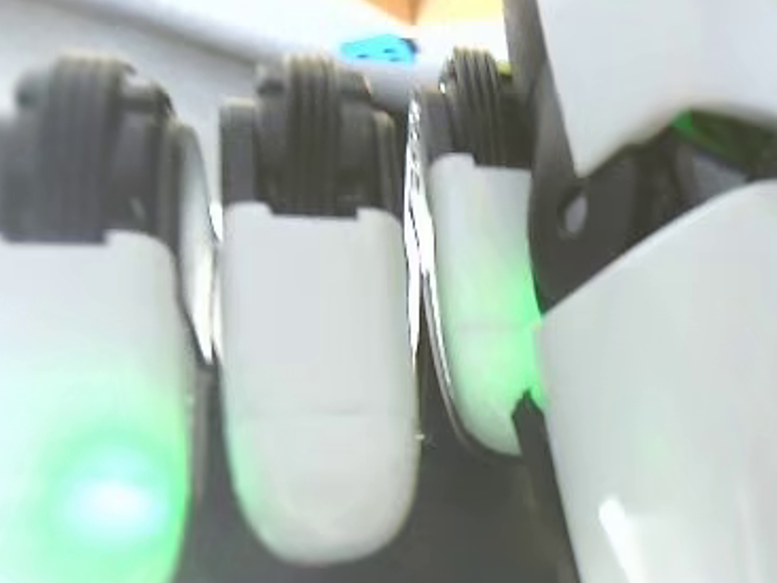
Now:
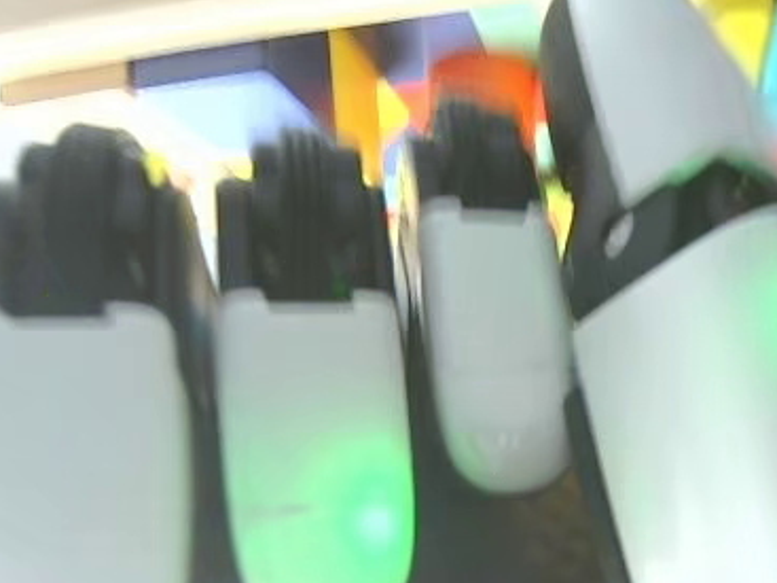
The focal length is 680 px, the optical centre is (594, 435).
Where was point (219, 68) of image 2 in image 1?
out of view
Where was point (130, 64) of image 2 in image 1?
out of view
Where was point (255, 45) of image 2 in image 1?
out of view
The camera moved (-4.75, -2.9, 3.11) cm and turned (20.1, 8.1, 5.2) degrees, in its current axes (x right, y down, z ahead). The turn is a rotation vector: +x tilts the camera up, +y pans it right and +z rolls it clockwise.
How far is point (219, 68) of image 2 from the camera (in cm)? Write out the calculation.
Match in image 1: out of view, so can't triangulate
Depth: about 13.4 cm
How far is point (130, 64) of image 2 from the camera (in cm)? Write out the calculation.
Match in image 1: out of view, so can't triangulate
Depth: about 13.7 cm
